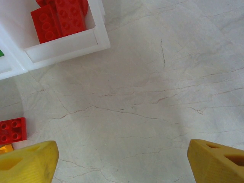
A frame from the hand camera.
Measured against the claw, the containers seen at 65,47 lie left.
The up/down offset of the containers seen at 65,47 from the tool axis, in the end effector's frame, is 1.5 in up.
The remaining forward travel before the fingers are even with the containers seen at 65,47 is 5.0 in.
